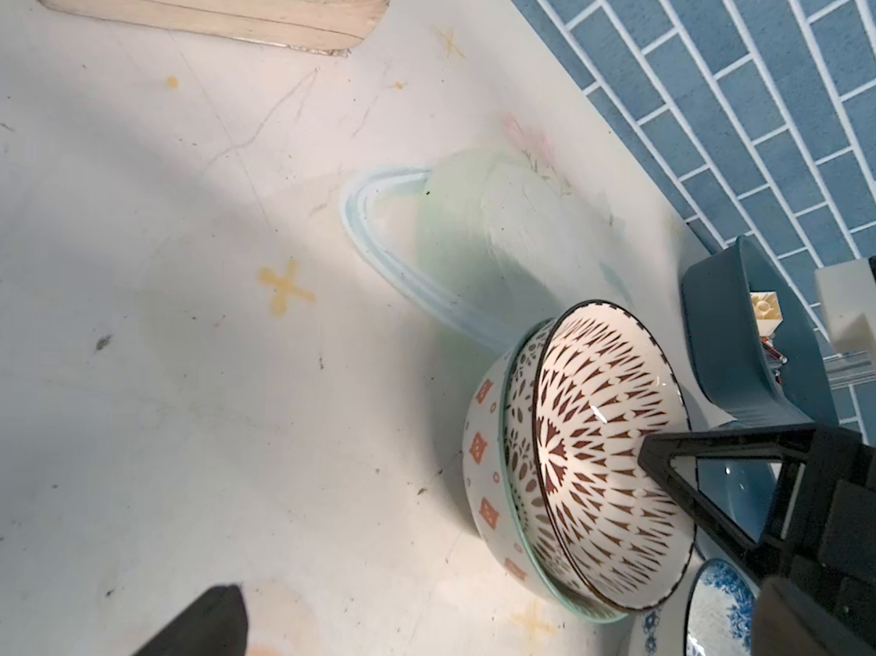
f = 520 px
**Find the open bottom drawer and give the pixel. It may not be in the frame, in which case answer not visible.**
not visible

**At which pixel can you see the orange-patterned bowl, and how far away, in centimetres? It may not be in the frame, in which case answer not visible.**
483,480, 19.7 centimetres

